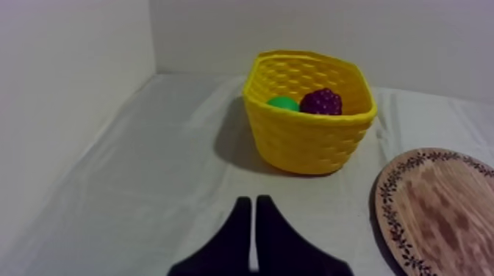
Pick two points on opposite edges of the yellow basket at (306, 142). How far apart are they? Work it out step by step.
True size: about 16.8 cm
Edges: (243, 97), (366, 129)
Size in pixels = sqrt((366 - 243)^2 + (129 - 97)^2) = 127 px
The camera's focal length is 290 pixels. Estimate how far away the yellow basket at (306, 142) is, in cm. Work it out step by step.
Depth = focal length * true size / size in pixels = 290 * 16.8 / 127 = 38.4 cm
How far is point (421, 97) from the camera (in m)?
0.59
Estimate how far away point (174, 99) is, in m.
0.60
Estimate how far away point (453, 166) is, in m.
0.39
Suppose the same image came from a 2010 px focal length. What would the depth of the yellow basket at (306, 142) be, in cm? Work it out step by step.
Depth = focal length * true size / size in pixels = 2010 * 16.8 / 127 = 265.9 cm
